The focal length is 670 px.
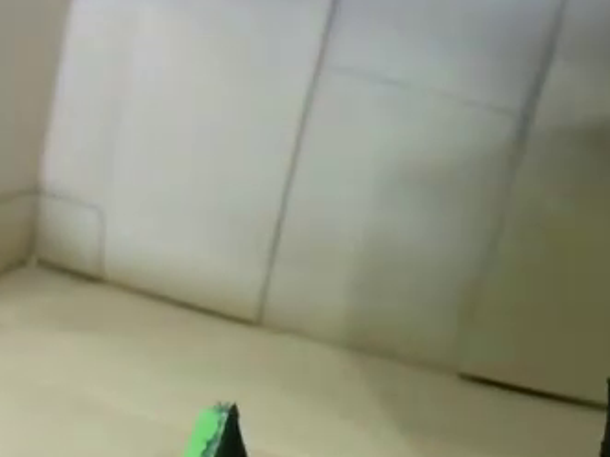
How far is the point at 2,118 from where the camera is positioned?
0.275 m

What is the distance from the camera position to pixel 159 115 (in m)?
0.303

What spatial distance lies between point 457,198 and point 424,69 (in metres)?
0.058

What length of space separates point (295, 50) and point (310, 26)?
12 millimetres

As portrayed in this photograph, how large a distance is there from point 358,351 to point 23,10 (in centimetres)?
21.5

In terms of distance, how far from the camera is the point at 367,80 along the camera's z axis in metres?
0.283

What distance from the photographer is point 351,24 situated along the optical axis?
28.0 centimetres

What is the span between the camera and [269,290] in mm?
309

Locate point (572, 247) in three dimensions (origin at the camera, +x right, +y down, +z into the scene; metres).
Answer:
(0.118, 0.008, 0.280)

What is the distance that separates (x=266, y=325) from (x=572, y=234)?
146 millimetres

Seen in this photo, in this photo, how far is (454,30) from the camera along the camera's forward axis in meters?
0.273

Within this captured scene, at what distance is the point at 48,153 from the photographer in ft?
1.044

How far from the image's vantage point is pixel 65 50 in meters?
0.306

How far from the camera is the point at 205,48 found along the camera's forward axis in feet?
0.961

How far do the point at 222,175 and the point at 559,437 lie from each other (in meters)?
0.185

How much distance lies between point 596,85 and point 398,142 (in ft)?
0.295

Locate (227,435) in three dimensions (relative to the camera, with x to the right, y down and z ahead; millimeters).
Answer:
(-17, 42, 132)

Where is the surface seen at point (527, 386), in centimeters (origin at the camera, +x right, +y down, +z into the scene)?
(10.3, 7.4, 29.6)
